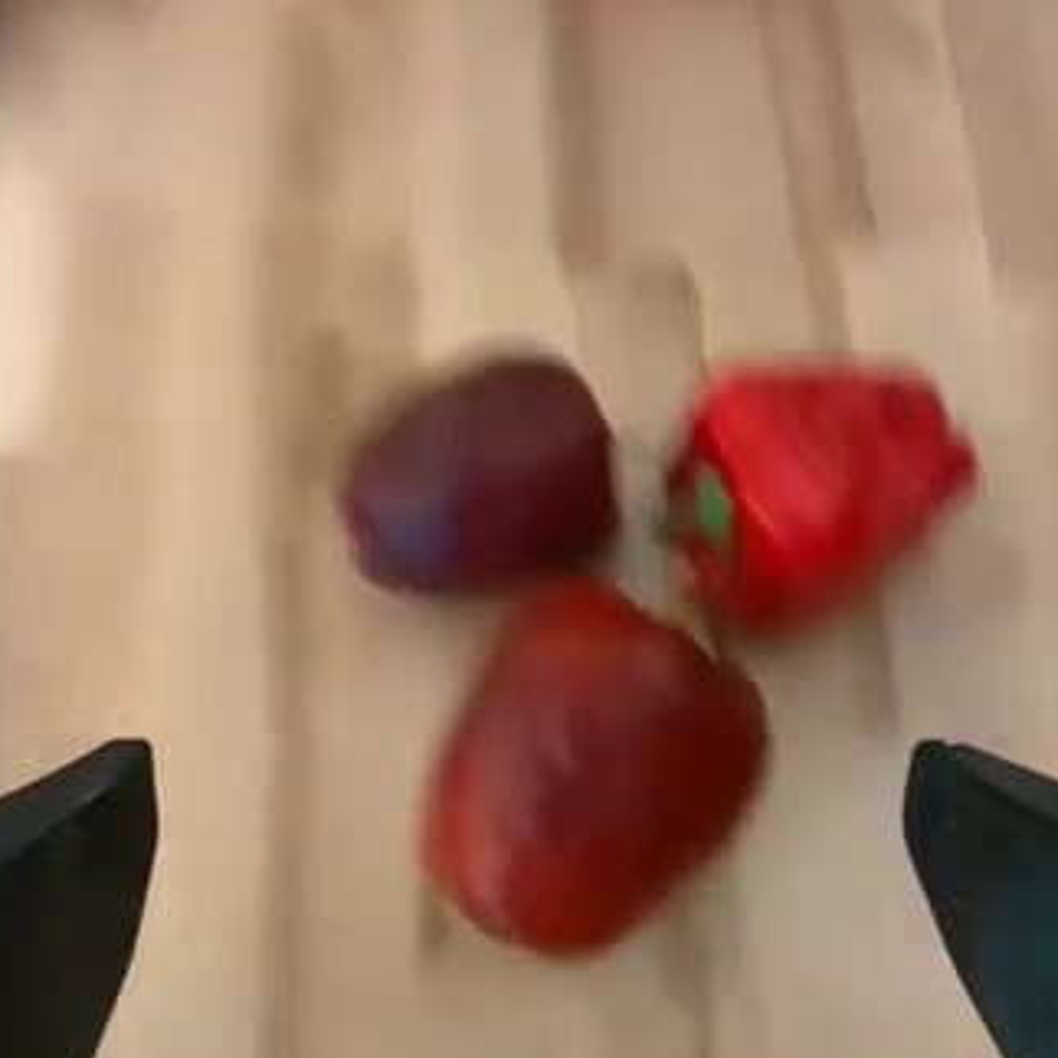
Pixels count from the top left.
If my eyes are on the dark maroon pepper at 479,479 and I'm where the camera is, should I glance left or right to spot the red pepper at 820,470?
right
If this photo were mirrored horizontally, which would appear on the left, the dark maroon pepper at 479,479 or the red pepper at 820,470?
the red pepper
